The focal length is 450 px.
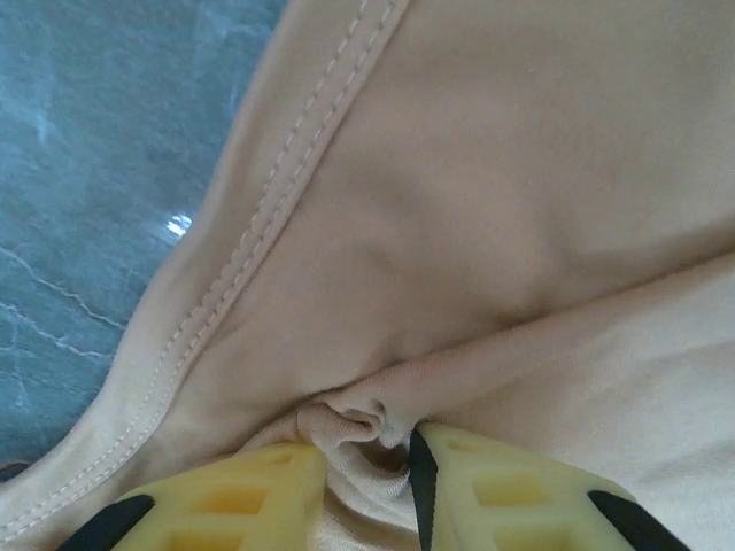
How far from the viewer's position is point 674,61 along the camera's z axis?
0.200 ft

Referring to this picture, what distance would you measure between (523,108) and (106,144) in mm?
64

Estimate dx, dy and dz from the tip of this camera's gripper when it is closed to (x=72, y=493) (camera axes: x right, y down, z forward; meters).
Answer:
(-0.064, 0.012, 0.003)

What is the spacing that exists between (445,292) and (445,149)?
24 millimetres

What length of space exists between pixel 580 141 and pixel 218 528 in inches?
2.95

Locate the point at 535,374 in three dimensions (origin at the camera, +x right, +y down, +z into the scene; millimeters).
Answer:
(32, 18, 83)

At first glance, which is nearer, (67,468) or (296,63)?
(296,63)

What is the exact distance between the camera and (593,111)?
0.217ft

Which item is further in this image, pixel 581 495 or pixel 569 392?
pixel 569 392

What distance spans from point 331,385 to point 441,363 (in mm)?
21

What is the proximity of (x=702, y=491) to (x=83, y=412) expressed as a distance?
5.29 inches

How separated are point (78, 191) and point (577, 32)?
0.260 feet

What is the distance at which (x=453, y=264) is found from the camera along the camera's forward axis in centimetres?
7.7

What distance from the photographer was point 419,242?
75 mm

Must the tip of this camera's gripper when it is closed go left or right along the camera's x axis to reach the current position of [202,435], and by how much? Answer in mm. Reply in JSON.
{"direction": "left", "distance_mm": 34}

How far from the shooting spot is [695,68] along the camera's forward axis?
6.1cm

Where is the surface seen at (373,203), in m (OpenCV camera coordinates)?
(0.002, -0.012, 0.072)

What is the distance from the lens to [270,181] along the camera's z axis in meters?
0.07

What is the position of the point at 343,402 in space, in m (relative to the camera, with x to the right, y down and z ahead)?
(-0.003, 0.024, 0.085)

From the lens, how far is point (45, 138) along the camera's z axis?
0.229 ft

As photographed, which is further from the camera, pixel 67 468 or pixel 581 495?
pixel 67 468

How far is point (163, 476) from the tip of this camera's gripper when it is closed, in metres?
0.04

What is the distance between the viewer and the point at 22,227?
7.7 centimetres

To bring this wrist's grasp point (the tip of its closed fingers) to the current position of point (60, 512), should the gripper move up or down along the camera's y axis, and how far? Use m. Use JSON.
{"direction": "down", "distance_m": 0.018}

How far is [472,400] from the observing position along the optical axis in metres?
0.09
